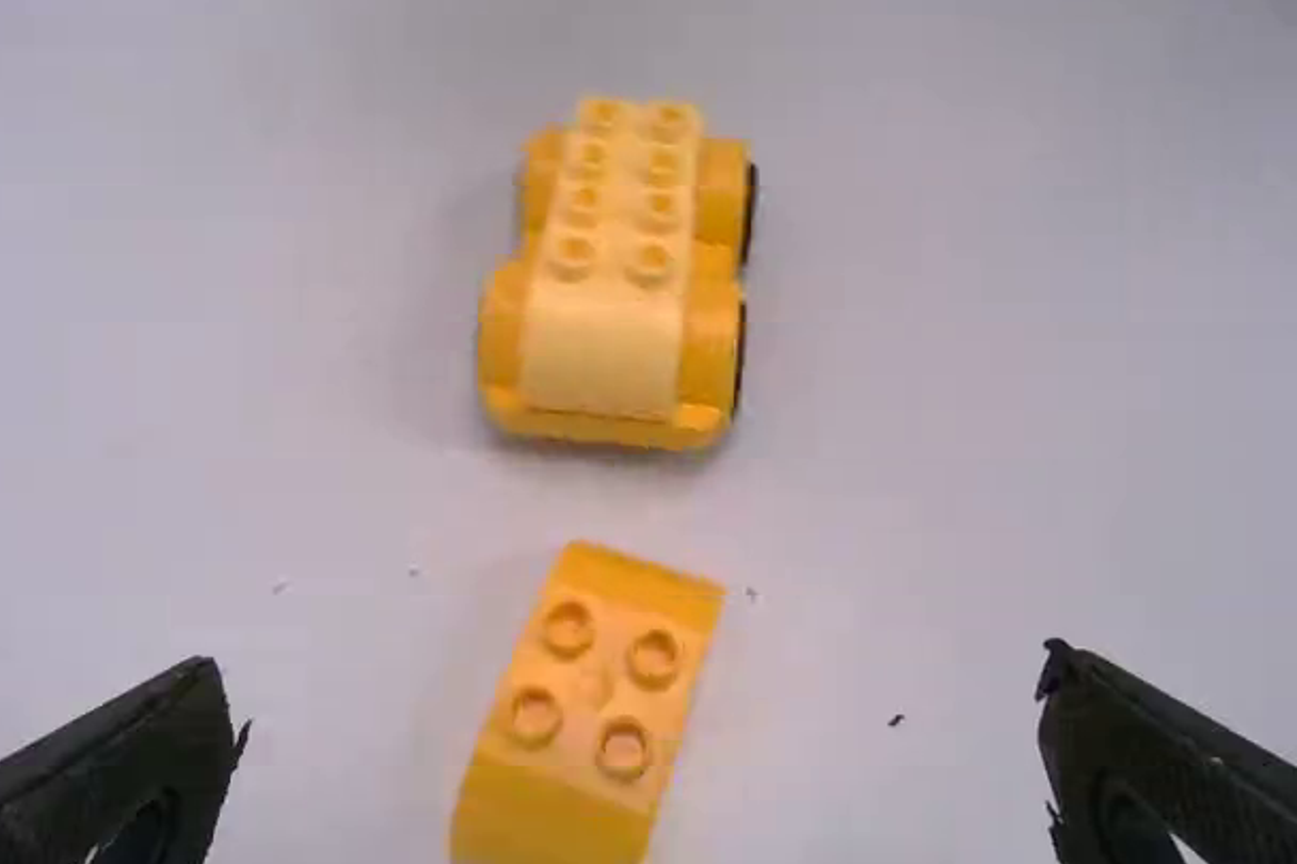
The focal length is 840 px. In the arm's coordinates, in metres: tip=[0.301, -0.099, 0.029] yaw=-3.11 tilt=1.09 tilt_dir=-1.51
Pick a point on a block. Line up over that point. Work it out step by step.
Block: pixel (587, 720)
Spot straight below the gripper: (657, 789)
Offset right in the image ≈ -0.012 m
Offset up in the image ≈ 0.010 m
Image right, in the arm's axes = (cos(yaw), sin(yaw)) = (cos(-3.11), sin(-3.11)) = (-1.000, -0.032)
Image up, in the arm's axes = (-sin(yaw), cos(yaw)) = (0.032, -1.000)
Move = offset right × image right + offset up × image up = -0.012 × (-1.000, -0.032) + 0.010 × (0.032, -1.000) = (0.012, -0.010) m
Target = tip + move = (0.301, -0.099) + (0.012, -0.010) = (0.313, -0.109) m
Distance to move = √(0.012² + (-0.010)²) = 0.016 m
Lined up to begin with (within 0.02 m)? 0.016 < 0.02, so yes
